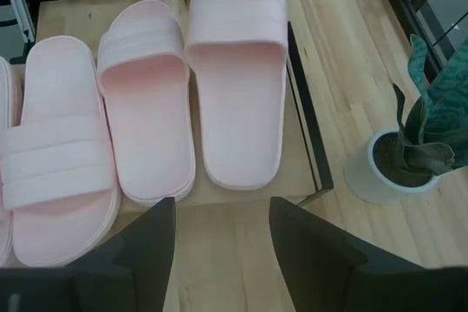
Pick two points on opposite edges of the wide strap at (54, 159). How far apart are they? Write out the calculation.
Real size: about 7.2 cm
Edge pixels: (47, 120), (62, 199)
Apparent size = sqrt((62 - 47)^2 + (199 - 120)^2) = 80 px
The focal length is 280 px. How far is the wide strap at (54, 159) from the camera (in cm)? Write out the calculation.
Distance = focal length * real size / apparent size = 280 * 7.2 / 80 = 25.2 cm
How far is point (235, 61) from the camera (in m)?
0.294
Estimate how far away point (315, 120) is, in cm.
28.3
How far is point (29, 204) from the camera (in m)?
0.240
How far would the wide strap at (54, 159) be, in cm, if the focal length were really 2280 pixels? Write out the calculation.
Distance = focal length * real size / apparent size = 2280 * 7.2 / 80 = 205.2 cm
